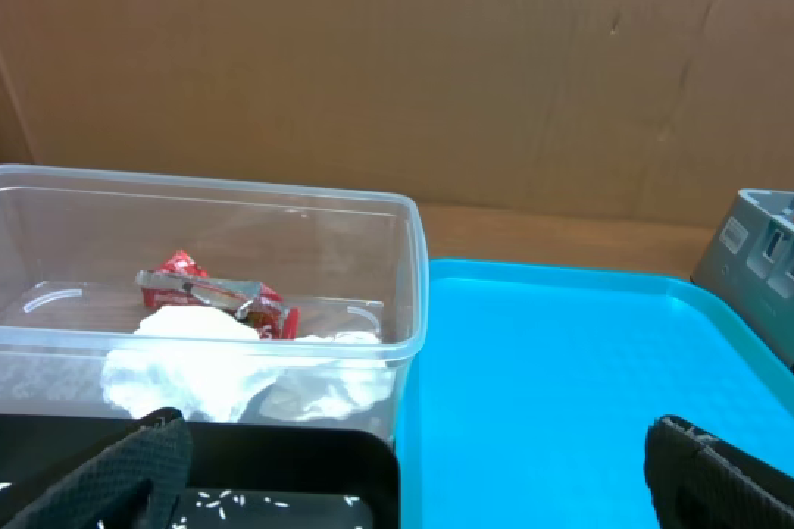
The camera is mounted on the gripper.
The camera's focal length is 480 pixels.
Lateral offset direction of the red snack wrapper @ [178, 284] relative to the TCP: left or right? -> Left
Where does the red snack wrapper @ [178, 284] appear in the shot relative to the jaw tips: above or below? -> Above
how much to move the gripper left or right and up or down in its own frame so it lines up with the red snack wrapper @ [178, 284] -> Left: 17.5 cm / down: 9.1 cm
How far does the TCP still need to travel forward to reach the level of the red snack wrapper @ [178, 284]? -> 23.1 cm
